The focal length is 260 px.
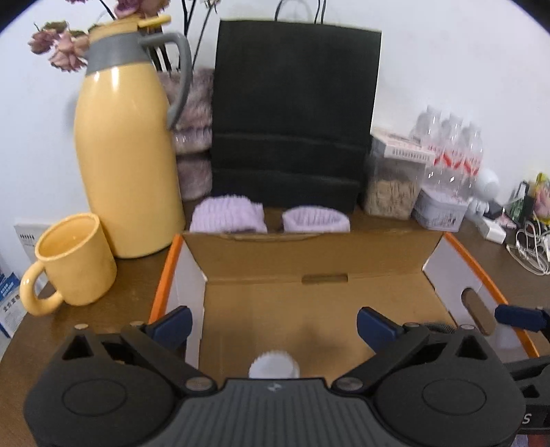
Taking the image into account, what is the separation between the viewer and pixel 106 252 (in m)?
0.256

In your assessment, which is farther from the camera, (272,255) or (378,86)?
(378,86)

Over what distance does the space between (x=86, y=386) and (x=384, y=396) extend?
0.078 metres

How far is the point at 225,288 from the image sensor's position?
27.4 centimetres

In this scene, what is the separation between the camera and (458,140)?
0.424 meters

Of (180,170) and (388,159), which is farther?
(180,170)

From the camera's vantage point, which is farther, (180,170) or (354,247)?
(180,170)

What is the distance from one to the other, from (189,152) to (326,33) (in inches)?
11.64

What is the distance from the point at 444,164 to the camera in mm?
439

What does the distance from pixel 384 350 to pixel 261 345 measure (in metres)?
0.168

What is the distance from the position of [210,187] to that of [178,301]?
296 millimetres

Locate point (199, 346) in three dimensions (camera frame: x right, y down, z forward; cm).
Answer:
(-7.0, 11.2, 20.9)

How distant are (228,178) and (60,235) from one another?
281mm

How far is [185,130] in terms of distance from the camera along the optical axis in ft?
1.232

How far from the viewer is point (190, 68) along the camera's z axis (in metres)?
0.238

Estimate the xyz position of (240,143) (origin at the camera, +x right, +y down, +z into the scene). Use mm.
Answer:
(-55, -130, 399)

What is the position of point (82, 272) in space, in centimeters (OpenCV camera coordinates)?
(-21.1, 4.8, 21.8)

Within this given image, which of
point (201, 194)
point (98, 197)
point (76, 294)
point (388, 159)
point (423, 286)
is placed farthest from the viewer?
point (201, 194)

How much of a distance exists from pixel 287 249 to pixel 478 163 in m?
0.496

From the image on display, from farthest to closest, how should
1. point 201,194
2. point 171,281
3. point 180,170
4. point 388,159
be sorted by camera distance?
point 201,194 > point 180,170 > point 388,159 > point 171,281

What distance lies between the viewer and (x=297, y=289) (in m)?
0.279

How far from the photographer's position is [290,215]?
33.0cm

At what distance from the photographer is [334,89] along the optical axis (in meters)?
0.341
